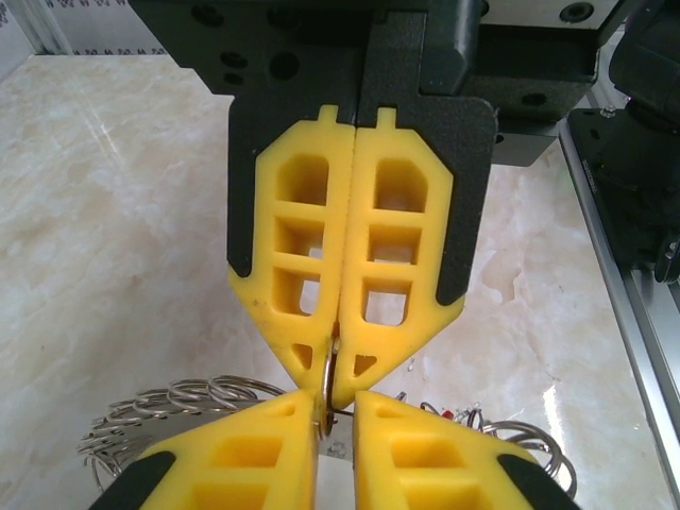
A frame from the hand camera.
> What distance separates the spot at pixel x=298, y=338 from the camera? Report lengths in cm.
about 9.2 centimetres
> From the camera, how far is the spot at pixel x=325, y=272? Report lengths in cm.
about 8.8 centimetres
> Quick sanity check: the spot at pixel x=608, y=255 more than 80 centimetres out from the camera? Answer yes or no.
no
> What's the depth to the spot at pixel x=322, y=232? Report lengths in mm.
about 92 millimetres
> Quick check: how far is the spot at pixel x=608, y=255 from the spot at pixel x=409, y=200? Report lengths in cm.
about 29.7 centimetres
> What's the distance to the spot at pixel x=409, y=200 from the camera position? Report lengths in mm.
about 93 millimetres
